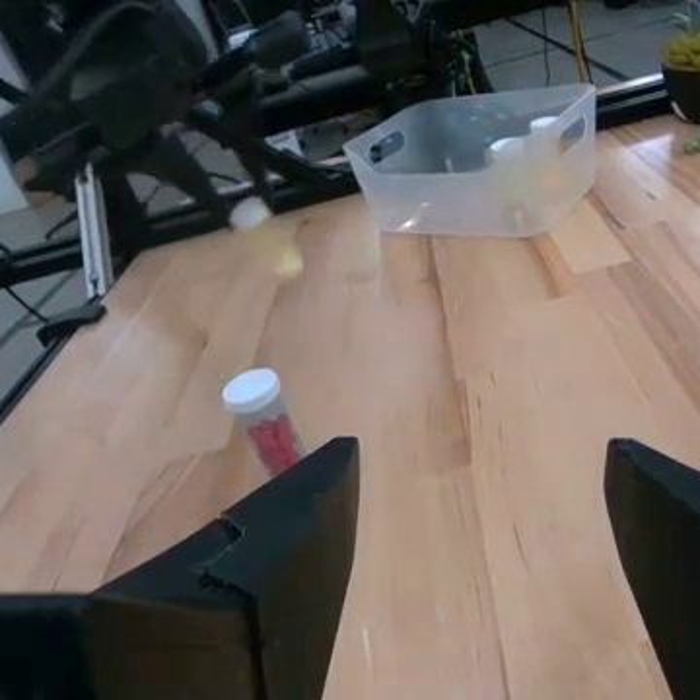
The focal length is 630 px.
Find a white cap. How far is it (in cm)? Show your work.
Location: (251, 389)
Opposite edges: (224, 405), (276, 379)
Size in the image = sqrt((276 - 224)**2 + (405 - 379)**2) = 58 px
True size ~ 2.6 cm
Depth = focal length * true size / size in the image = 630 * 2.6 / 58 = 28.2 cm
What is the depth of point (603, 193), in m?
0.538
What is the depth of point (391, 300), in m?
0.466
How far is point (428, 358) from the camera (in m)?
0.389
